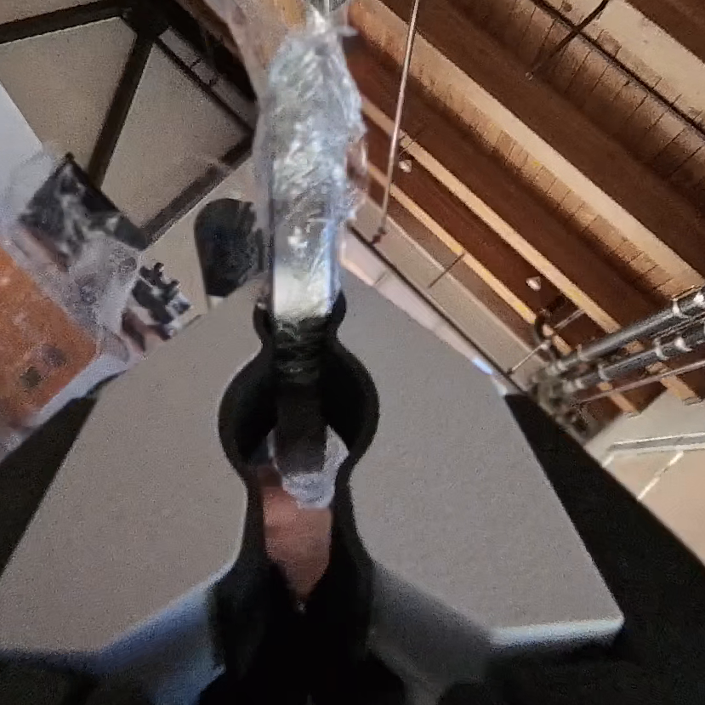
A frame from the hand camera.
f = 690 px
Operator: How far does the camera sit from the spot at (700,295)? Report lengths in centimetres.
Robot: 366.5
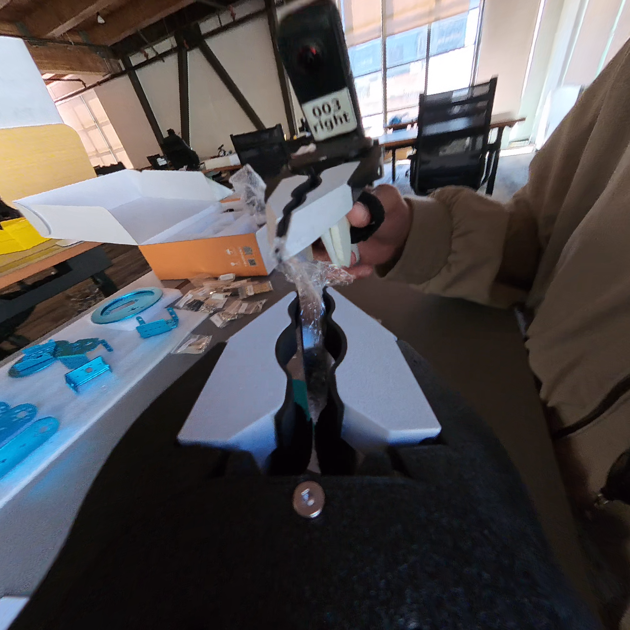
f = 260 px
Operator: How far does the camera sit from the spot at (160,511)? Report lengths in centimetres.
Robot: 4.8
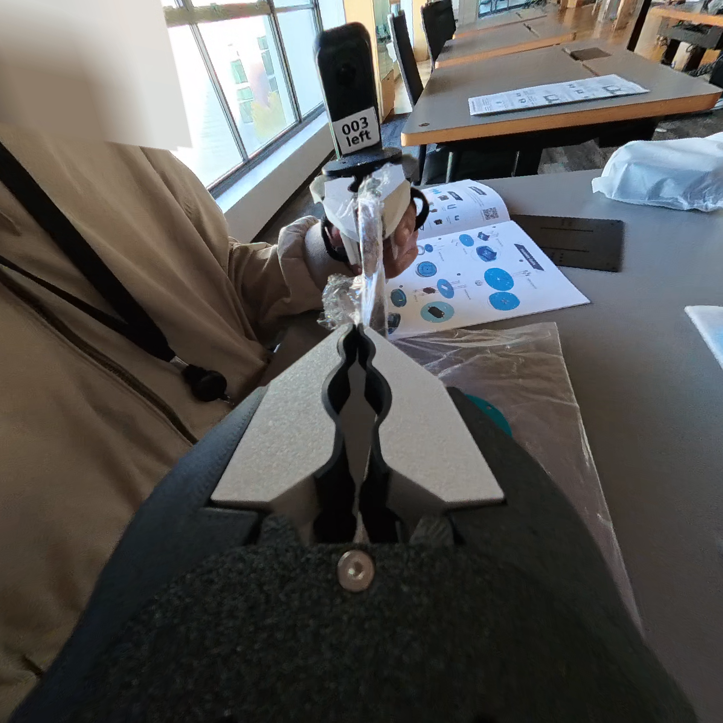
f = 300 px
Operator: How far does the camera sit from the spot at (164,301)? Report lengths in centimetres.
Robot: 26.5
